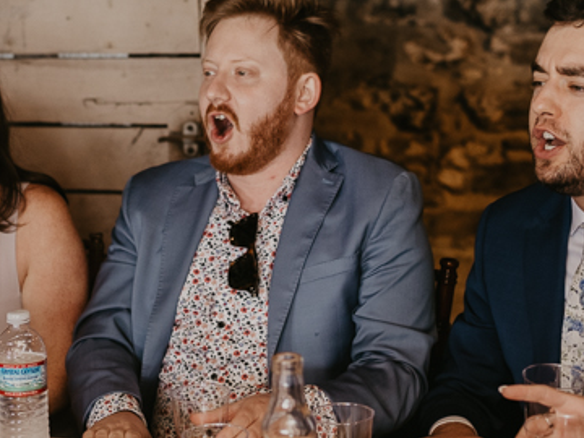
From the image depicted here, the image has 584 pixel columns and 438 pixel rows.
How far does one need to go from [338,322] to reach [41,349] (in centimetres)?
70

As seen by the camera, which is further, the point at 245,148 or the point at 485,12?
the point at 485,12

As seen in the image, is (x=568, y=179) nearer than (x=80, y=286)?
Yes

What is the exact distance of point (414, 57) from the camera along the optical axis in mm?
5350

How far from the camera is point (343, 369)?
2227 mm

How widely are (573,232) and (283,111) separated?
0.70m

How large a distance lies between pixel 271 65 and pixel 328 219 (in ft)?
1.23

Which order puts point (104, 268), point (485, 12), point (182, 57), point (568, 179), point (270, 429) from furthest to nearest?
1. point (485, 12)
2. point (182, 57)
3. point (104, 268)
4. point (568, 179)
5. point (270, 429)

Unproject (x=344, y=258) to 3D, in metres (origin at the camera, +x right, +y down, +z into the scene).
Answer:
(0.12, 0.09, 2.18)

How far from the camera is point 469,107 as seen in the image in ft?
17.5

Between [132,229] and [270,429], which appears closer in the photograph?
[270,429]

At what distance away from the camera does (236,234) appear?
7.38 feet

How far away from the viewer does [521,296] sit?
205cm

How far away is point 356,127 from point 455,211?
72 cm

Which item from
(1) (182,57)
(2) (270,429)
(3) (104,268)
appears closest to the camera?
(2) (270,429)

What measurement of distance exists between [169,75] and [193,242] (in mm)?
1025

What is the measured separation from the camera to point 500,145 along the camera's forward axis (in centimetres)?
533

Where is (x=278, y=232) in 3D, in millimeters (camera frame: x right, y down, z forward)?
(-31, 31, 2246)

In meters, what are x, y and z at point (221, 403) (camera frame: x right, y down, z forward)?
(-0.12, 0.32, 1.69)

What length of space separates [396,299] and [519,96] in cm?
340

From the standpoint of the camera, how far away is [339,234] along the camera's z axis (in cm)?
220

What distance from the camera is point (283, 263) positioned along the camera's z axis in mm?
2182

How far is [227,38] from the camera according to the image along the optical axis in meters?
2.23
